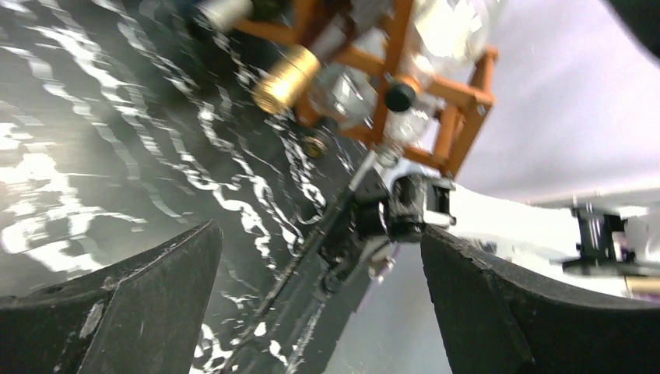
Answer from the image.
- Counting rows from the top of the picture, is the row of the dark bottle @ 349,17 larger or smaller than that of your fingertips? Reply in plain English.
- The row number is smaller for the dark bottle @ 349,17.
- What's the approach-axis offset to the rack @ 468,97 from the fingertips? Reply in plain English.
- About 22.6 centimeters along the axis.
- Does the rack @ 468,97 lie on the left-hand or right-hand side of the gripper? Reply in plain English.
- It's right for the rack @ 468,97.
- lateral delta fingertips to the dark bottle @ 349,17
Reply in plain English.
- 2.9 centimeters to the right, roughly.
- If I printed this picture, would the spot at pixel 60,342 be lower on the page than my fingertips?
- Yes.
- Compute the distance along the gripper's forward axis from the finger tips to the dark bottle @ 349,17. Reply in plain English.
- 27.2 centimeters more.
